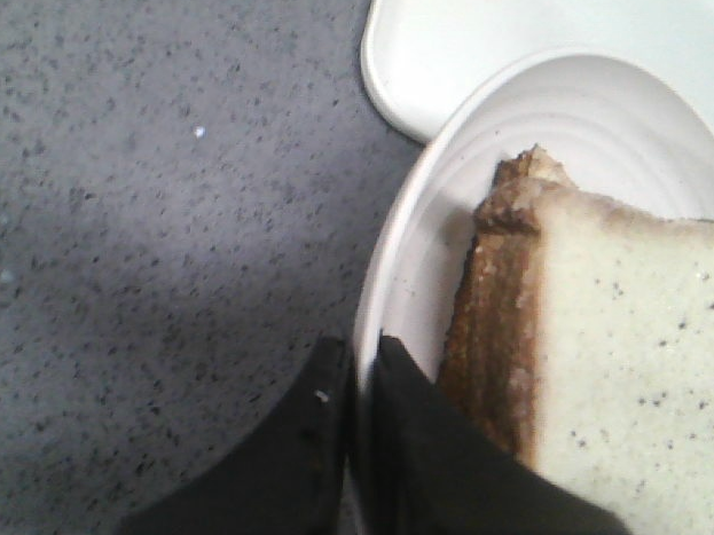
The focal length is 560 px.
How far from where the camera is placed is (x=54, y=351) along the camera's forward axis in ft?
0.584

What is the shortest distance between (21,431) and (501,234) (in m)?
0.150

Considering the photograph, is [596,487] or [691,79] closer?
[596,487]

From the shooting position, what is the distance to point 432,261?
0.528 feet

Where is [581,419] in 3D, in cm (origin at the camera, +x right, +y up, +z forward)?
(4.9, -3.3, 12.6)

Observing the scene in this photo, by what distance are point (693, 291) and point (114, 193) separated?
179mm

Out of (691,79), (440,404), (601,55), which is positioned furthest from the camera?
(691,79)

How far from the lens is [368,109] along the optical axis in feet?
0.853

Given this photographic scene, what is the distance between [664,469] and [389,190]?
0.521ft

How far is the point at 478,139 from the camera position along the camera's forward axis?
0.535ft

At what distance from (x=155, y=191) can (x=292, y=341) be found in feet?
0.247

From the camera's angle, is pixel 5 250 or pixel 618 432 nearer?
pixel 618 432

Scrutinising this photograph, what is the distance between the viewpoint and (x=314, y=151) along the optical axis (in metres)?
0.240

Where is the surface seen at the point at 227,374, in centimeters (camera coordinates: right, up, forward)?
(-4.6, -3.8, 20.3)

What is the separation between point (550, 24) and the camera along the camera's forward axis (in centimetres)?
34.5

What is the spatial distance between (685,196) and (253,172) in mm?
162

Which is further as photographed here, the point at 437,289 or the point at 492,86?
the point at 437,289

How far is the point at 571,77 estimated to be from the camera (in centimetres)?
16.0

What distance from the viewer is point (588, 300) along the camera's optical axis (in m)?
0.130

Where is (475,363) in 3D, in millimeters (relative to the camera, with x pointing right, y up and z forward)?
(29, -24, 141)

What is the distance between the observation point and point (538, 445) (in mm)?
122

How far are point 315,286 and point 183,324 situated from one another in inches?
2.12

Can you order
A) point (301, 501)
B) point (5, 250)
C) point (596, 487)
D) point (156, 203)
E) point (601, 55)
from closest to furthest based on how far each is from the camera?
1. point (301, 501)
2. point (596, 487)
3. point (601, 55)
4. point (5, 250)
5. point (156, 203)
